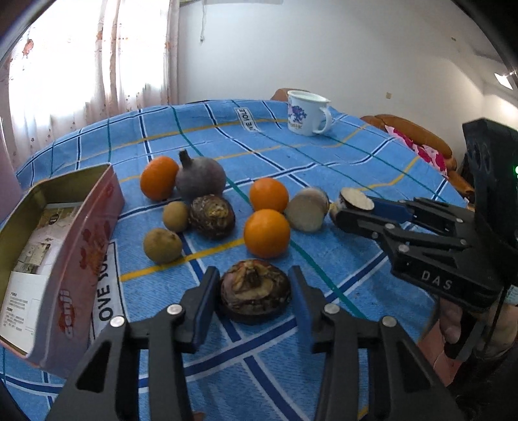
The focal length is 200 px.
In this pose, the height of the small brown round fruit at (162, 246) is 2 cm.
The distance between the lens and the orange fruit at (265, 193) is 17 cm.
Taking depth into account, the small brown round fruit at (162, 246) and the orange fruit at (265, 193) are 10 cm apart.
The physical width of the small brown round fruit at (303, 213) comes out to 3 cm.
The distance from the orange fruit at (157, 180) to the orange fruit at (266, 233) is 12 cm.
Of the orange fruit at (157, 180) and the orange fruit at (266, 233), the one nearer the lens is the orange fruit at (266, 233).
